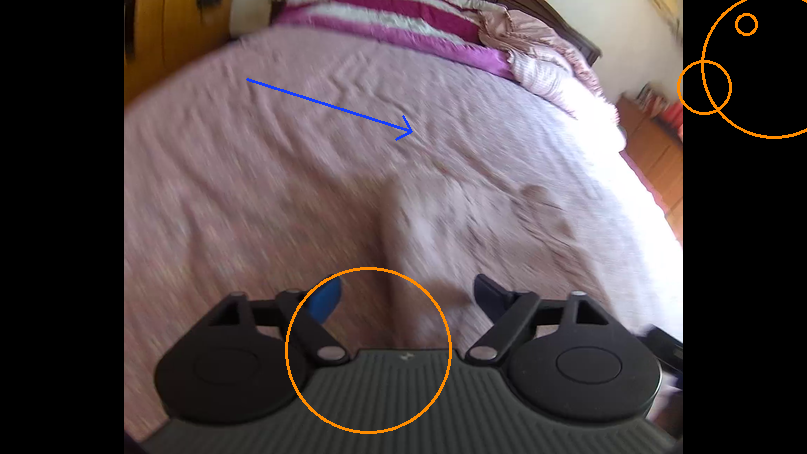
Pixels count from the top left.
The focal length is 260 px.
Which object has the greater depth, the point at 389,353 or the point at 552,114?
point at 552,114

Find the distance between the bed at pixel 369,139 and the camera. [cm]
33.7

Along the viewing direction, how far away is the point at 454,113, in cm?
48.9

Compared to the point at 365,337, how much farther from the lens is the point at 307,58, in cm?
36.6

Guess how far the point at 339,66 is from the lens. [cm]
54.0

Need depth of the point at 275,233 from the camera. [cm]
19.8

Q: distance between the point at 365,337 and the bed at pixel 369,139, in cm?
25.4

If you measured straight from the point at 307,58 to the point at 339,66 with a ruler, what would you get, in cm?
9.2

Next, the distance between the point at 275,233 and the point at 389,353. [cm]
17.4

